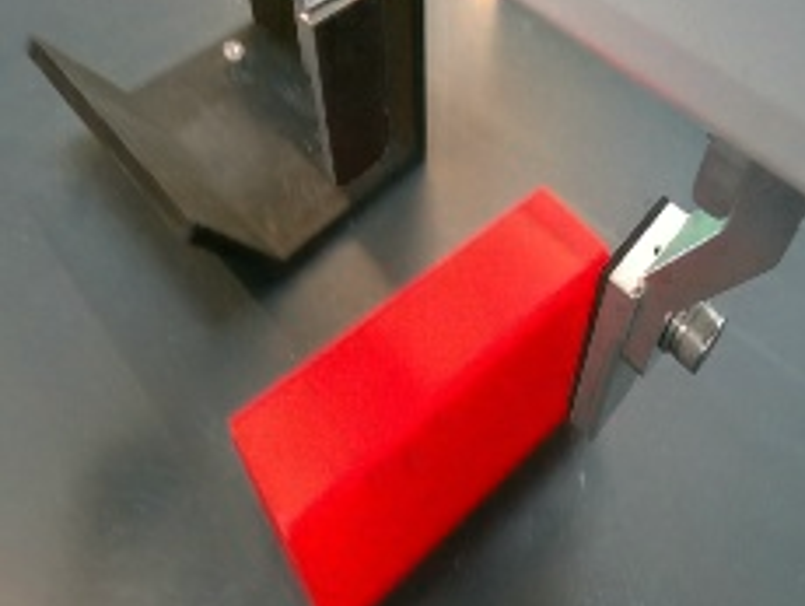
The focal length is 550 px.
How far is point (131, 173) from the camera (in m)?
0.18
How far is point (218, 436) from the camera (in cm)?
17.4
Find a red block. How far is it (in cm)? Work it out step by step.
Position in the image: (365, 457)
Opposite edges: (280, 534), (587, 232)
Apparent span = √((587 − 280)² + (534 − 232)²) = 431 px
Actual span ≈ 9.9 cm
Depth = focal length × actual span / apparent span = 550 × 9.9 / 431 = 12.6 cm
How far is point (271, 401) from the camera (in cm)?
12.5
